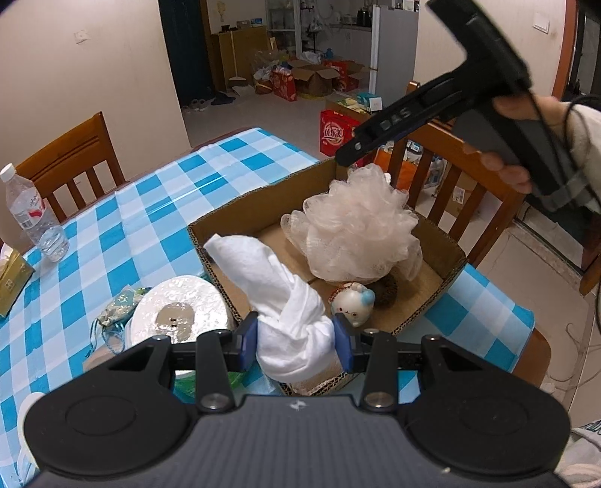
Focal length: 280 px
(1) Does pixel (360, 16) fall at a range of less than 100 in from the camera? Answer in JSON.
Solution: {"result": false}
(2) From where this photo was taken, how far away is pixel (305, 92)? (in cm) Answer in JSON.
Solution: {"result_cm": 286.8}
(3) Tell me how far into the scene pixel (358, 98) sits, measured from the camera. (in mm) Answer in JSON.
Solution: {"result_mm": 1774}
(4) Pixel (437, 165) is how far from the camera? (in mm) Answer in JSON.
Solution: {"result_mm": 1508}
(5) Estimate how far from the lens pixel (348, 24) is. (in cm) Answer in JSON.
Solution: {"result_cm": 343.7}
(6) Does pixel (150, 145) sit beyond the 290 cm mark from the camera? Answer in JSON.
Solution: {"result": false}
